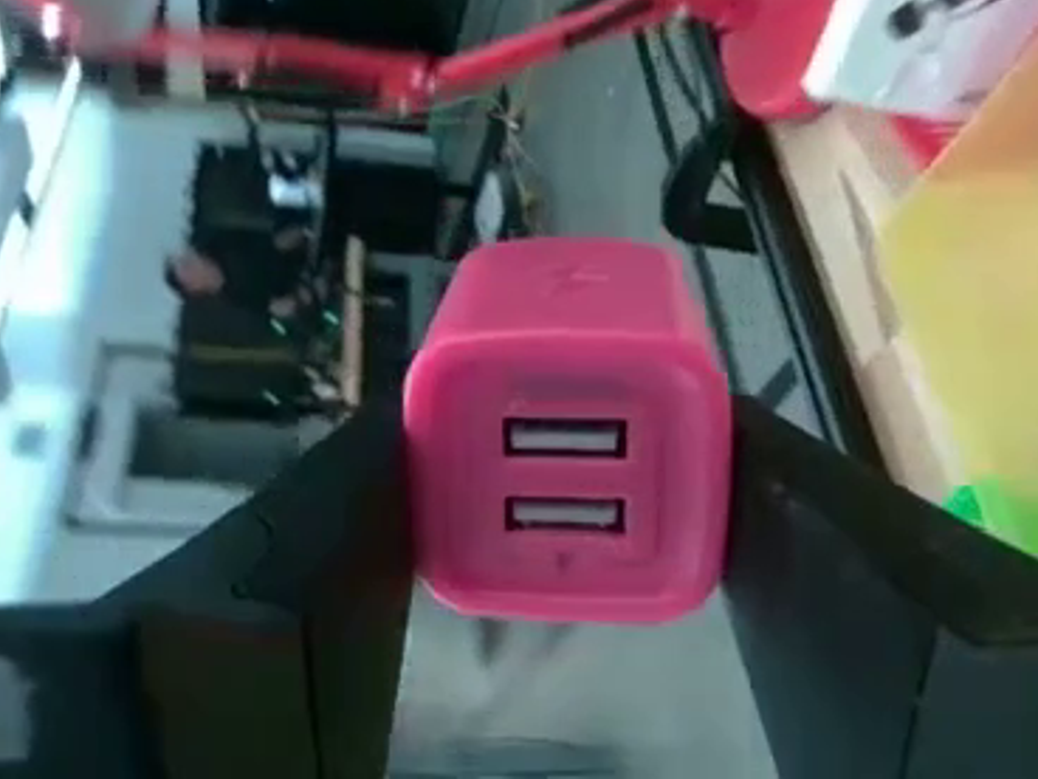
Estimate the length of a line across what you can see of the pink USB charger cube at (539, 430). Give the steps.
Physical size ~ 3.2 cm
Opposite edges: (404, 430), (731, 430)
Apparent size = 731 - 404 = 327 px
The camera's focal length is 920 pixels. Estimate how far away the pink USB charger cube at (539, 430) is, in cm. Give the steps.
Depth = focal length * physical size / apparent size = 920 * 3.2 / 327 = 9.0 cm
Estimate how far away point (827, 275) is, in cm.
51.1
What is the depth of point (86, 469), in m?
4.02
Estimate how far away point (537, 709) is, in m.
3.57
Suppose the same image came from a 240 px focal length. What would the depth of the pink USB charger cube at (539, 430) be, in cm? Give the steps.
Depth = focal length * physical size / apparent size = 240 * 3.2 / 327 = 2.3 cm
